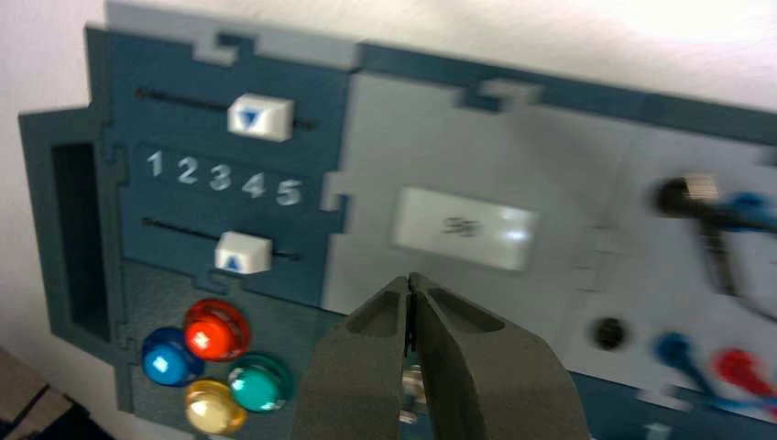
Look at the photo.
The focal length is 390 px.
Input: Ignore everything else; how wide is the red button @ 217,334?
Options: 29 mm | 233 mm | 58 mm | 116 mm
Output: 29 mm
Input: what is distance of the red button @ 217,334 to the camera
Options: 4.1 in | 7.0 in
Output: 7.0 in
